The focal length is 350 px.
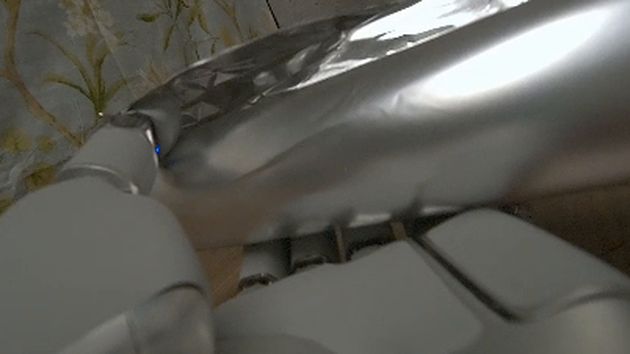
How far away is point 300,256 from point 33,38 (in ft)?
1.420

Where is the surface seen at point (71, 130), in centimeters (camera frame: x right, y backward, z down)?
(-28.9, -37.5, -5.0)

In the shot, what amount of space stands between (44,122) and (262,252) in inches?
15.13

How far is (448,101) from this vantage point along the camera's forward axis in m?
0.083

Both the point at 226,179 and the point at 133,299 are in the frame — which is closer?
the point at 133,299

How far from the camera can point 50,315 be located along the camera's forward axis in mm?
42

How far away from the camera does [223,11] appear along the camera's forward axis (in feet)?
2.219

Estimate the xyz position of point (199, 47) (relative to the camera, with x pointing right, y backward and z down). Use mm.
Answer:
(-207, -595, -211)

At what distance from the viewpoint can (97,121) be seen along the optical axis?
405mm

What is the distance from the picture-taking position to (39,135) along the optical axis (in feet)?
1.129

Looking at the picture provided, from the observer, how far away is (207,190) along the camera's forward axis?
0.339ft

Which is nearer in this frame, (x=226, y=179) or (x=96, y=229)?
(x=96, y=229)

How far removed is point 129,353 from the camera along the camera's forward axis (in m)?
0.042

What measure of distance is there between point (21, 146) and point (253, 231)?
1.206 feet

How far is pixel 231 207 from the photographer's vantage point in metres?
0.103

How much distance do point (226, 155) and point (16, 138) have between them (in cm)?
36.4

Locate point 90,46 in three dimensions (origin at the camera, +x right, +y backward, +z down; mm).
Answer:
(-290, -411, -155)

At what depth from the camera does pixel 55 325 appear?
0.041 metres

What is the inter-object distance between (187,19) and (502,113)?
0.616m
